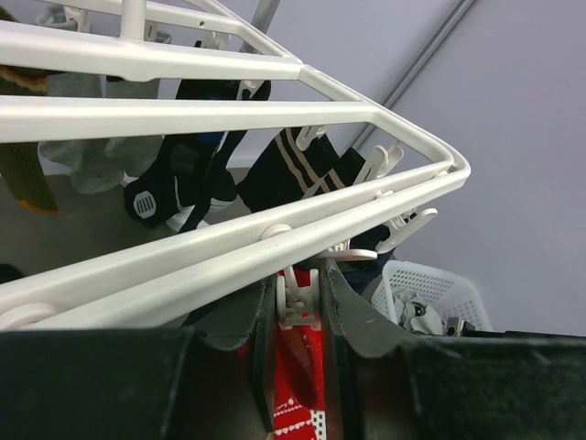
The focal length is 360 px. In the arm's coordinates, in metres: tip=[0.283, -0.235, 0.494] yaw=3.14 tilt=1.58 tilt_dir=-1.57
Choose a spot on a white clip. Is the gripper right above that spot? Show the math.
White clip: pixel (298, 298)
Going straight down, the gripper lands at: (299, 266)
Error right in the image ≈ -0.003 m
Error up in the image ≈ -0.017 m
Image right, in the arm's axes = (cos(yaw), sin(yaw)) = (cos(3.14), sin(3.14)) = (-1.000, 0.002)
Image up, in the arm's axes = (-sin(yaw), cos(yaw)) = (-0.002, -1.000)
Move = error right · image right + error up · image up = -0.003 · (-1.000, 0.002) + (-0.017) · (-0.002, -1.000) = (0.003, 0.017) m
Goal = tip + move = (0.283, -0.235) + (0.003, 0.017) = (0.286, -0.218) m
Distance to move = √(0.003² + 0.017²) = 0.017 m
Lined up (within 0.02 m)? 0.017 < 0.02, so yes
